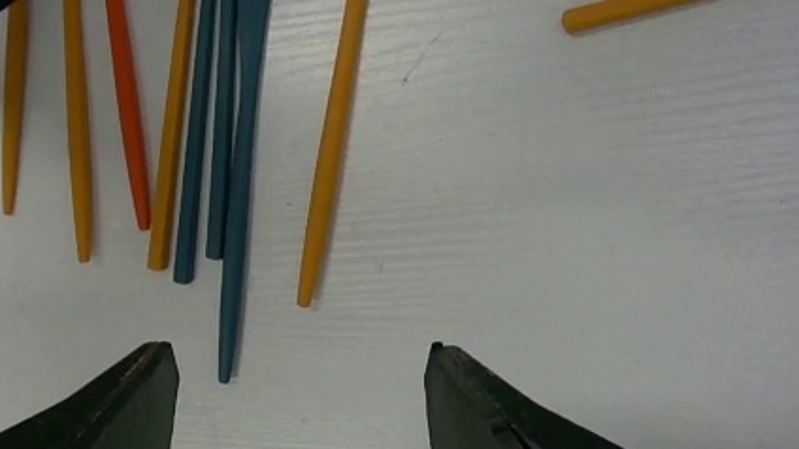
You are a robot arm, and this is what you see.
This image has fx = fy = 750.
Query: Looking at this photo, what's the depth of the orange utensil at (125, 63)? Roughly is fine. Spell it out.
Result: thirty centimetres
Query: side-to-side offset of the orange utensil at (125, 63) from fingertips
Roughly is fine. Spell it out.
Result: left seven centimetres
